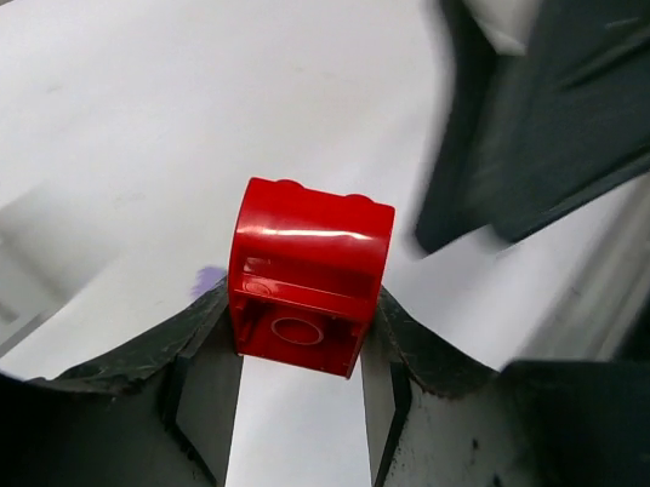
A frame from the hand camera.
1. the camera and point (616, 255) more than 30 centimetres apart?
Yes.
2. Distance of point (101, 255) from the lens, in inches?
Around 17.4 inches.
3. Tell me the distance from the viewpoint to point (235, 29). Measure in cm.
59.4 centimetres or so.
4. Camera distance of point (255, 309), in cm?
I'd estimate 11.8 centimetres.
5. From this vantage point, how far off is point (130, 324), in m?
Point (130, 324) sits about 0.420 metres away.
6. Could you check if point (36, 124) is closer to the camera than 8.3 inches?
No.
